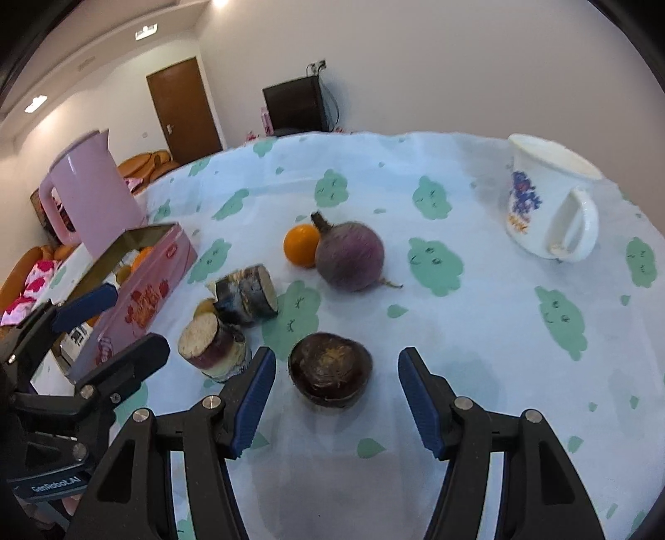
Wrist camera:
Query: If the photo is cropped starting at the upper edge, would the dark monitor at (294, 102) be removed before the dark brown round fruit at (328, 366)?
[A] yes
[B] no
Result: A
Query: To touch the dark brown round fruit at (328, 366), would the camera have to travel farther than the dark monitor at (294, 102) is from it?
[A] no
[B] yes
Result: A
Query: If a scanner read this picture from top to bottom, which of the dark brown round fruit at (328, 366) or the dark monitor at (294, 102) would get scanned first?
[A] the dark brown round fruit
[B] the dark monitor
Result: B
